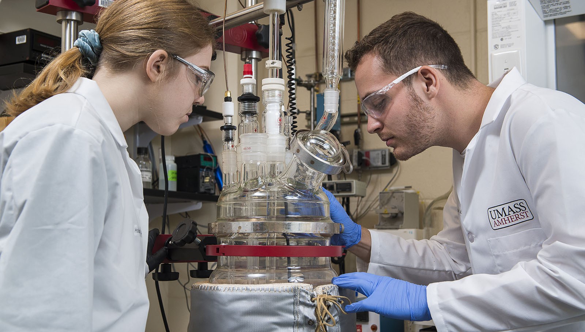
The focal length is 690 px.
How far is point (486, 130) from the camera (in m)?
1.215
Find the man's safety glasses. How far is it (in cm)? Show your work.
Position in the image: (382, 98)
Edge pixels: (364, 111), (443, 64)
Span in pixels = sqrt((443 - 364)**2 + (111 - 64)**2) = 92 px
Physical span ~ 17.7 cm
Distance = focal length * physical span / span in pixels = 690 * 17.7 / 92 = 132.8 cm
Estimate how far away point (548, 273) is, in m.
0.999
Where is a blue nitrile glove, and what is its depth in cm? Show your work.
Position in the image: (386, 296)
Edge pixels: (332, 280), (428, 308)
Span in pixels = sqrt((428 - 332)**2 + (308 - 280)**2) = 100 px
Physical span ~ 15.6 cm
Distance = focal length * physical span / span in pixels = 690 * 15.6 / 100 = 107.6 cm
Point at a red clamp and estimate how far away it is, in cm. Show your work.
Position in the image: (275, 250)
Edge pixels: (205, 250), (344, 253)
Span in pixels = sqrt((344 - 205)**2 + (253 - 250)**2) = 139 px
Physical span ~ 19.7 cm
Distance = focal length * physical span / span in pixels = 690 * 19.7 / 139 = 97.8 cm
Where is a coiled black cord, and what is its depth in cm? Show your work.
Position in the image: (291, 71)
Edge pixels: (289, 9), (294, 134)
Span in pixels = sqrt((294 - 289)**2 + (134 - 9)**2) = 125 px
Physical span ~ 22.0 cm
Distance = focal length * physical span / span in pixels = 690 * 22.0 / 125 = 121.4 cm
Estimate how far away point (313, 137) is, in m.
1.006
